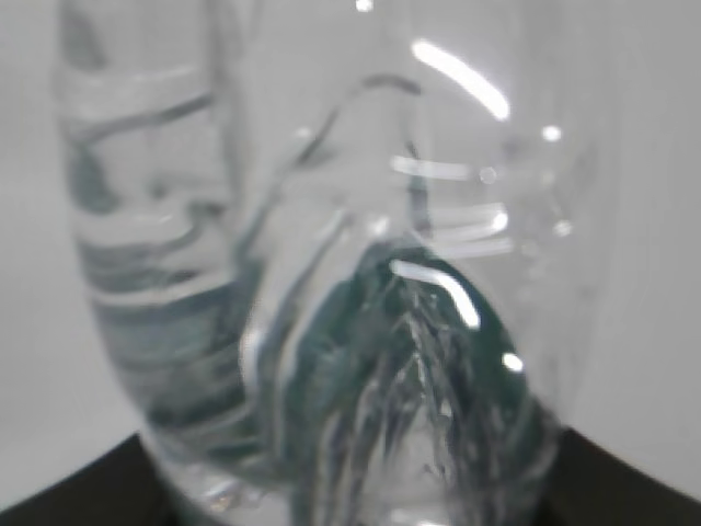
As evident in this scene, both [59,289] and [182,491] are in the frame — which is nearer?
[182,491]

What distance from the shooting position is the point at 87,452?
0.294 metres

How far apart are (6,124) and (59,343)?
11.0cm

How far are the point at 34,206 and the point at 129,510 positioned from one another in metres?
0.243

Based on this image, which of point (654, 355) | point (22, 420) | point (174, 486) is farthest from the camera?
point (654, 355)

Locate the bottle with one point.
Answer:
(329, 274)

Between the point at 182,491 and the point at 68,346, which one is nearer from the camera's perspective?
the point at 182,491

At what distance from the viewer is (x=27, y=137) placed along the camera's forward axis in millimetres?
257

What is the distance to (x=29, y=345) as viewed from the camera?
0.259m

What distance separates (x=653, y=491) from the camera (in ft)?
0.212

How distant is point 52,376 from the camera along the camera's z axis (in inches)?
10.72

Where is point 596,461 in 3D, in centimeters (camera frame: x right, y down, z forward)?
(3.2, 2.9, 7.2)

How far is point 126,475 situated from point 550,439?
5.9 cm

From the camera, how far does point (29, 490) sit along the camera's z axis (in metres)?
0.257

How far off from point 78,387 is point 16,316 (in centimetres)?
5.6

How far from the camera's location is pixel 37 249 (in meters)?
0.264

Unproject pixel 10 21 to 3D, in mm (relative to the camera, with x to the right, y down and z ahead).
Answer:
(-157, -101, 247)

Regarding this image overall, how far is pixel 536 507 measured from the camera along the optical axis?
6.4 centimetres
